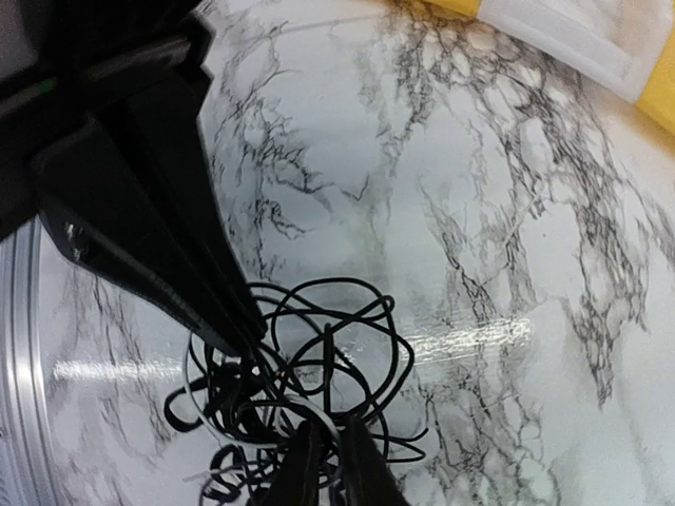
Q1. How far does the camera sit from the point at (315, 229)? A rough figure will do. Don't use digits.
A1. twenty centimetres

Q2. How far does the camera sit from the point at (243, 294)? A rough figure will do. Don't use digits.
A2. ten centimetres

Q3. How far does the camera sit from the point at (613, 241)? A rough figure will do. Don't use digits.
A3. eighteen centimetres

Q4. How far does the camera sit from the point at (341, 137)? A rough figure will do. Don't use digits.
A4. twenty-one centimetres

Q5. How far does the camera sit from the point at (292, 28)? A rough figure will do. Don't use digits.
A5. twenty-four centimetres

Q6. How far does the camera sit from the point at (508, 355)? A rough figure will do. Don't use digits.
A6. seventeen centimetres

